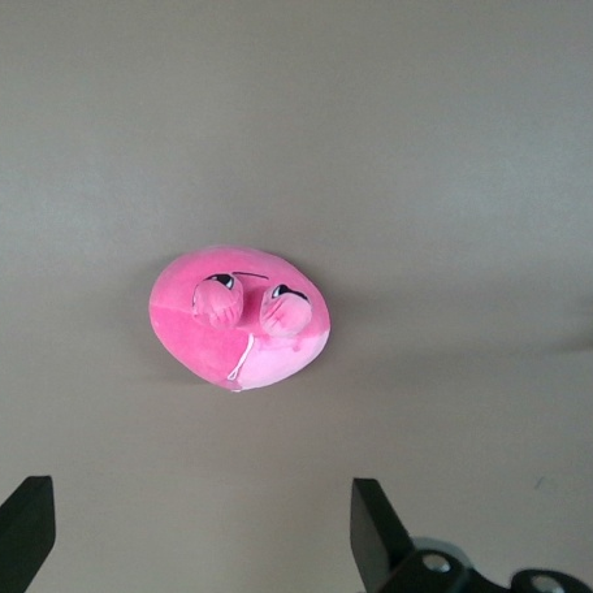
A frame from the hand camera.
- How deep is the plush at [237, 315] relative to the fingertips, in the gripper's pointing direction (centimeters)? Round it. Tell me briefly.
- 27 centimetres in the pointing direction.
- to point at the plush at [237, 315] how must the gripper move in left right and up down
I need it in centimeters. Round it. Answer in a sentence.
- Shift 1 centimetre to the right and 4 centimetres up.
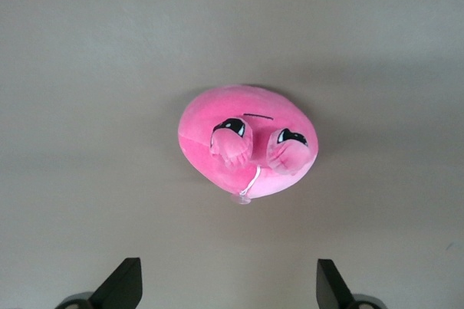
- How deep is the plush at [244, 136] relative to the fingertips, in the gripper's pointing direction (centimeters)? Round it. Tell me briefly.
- 14 centimetres in the pointing direction.
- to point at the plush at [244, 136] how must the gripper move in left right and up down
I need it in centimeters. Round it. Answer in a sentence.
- Shift 1 centimetre to the right and 8 centimetres up.
